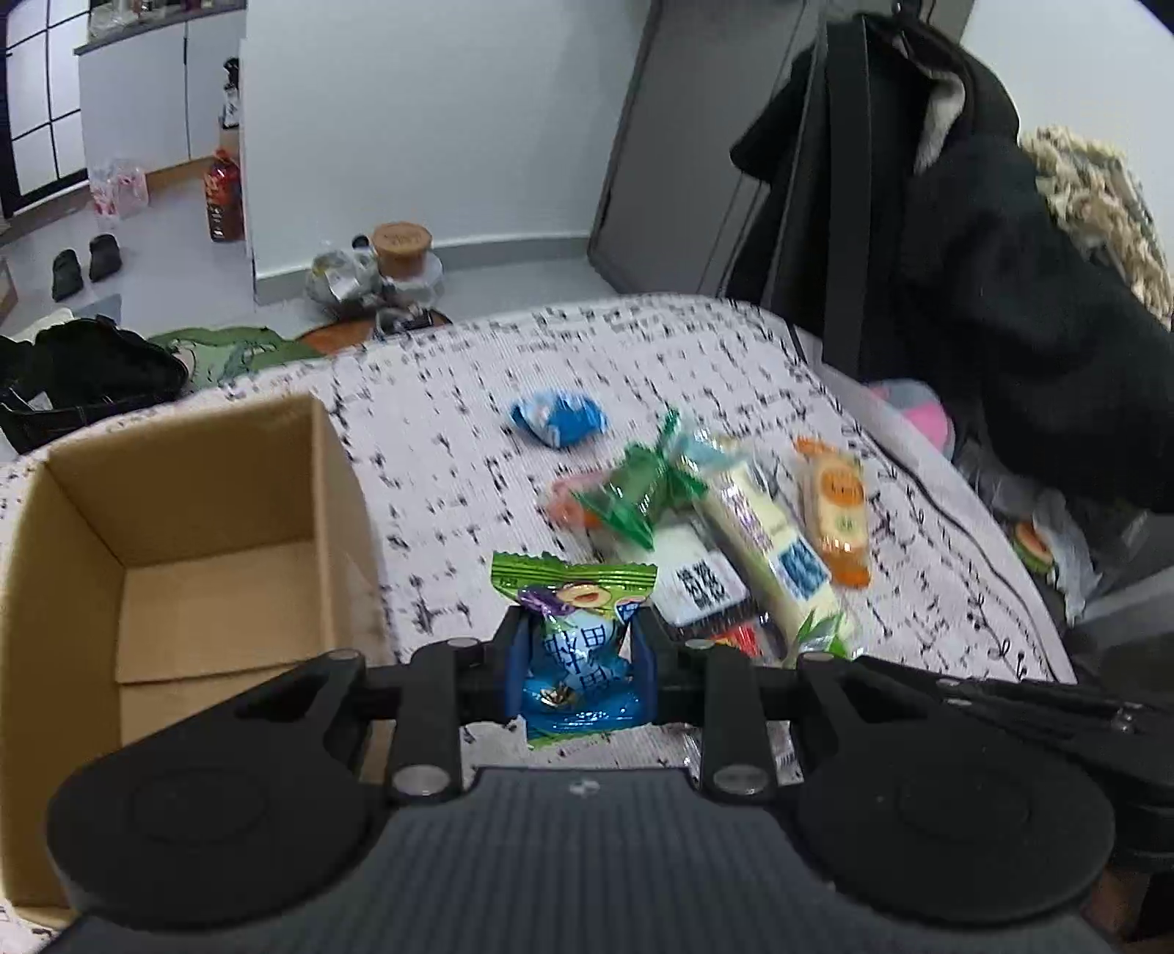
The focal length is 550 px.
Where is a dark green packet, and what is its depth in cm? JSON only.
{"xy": [631, 498], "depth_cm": 27.2}
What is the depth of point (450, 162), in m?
1.131
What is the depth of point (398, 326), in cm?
95.3
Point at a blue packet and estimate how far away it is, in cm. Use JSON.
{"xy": [557, 417], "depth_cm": 33.2}
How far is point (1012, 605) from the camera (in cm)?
30.4
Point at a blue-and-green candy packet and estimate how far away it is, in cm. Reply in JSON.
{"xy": [576, 645], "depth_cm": 14.2}
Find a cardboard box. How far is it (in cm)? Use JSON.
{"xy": [183, 528], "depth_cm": 23.0}
